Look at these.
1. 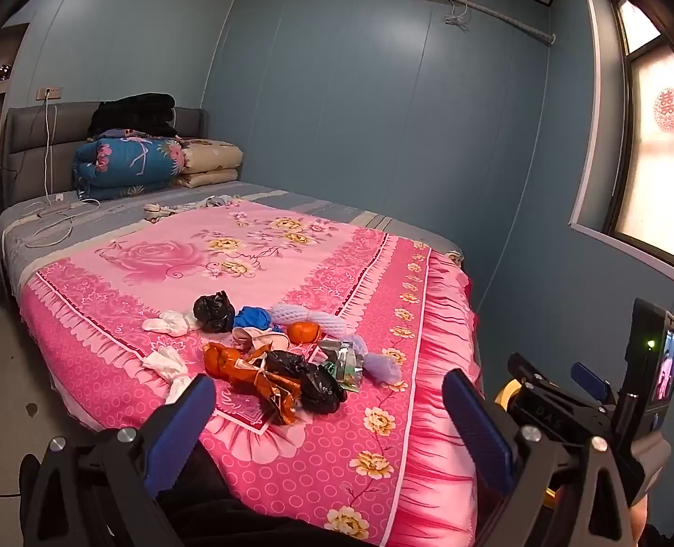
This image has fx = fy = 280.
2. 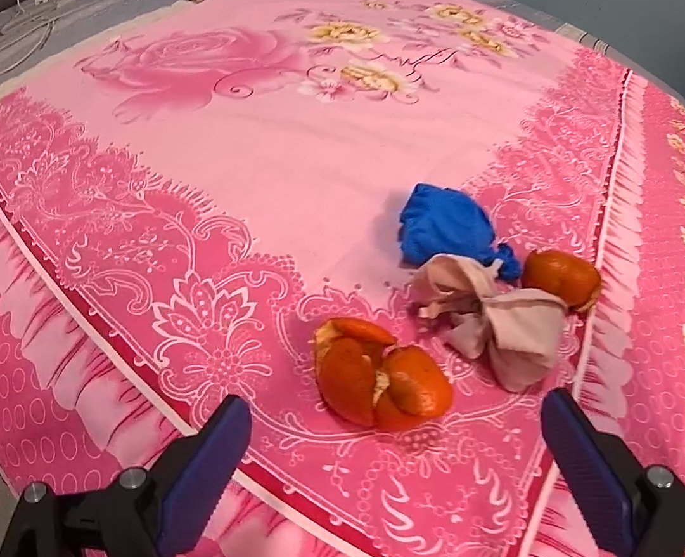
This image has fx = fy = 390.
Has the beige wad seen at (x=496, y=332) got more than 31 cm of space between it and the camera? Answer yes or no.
no
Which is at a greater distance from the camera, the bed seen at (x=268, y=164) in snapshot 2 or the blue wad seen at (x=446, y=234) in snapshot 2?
the bed
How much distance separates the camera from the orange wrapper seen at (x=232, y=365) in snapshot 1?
About 35.0 cm from the camera.
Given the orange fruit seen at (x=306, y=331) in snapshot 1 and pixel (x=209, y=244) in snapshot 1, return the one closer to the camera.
Should be the orange fruit seen at (x=306, y=331) in snapshot 1.
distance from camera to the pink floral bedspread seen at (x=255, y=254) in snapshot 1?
The camera is 82.6 cm from the pink floral bedspread seen at (x=255, y=254) in snapshot 1.
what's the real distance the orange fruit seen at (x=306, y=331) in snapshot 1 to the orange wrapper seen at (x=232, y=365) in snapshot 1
Roughly 17.4 cm.
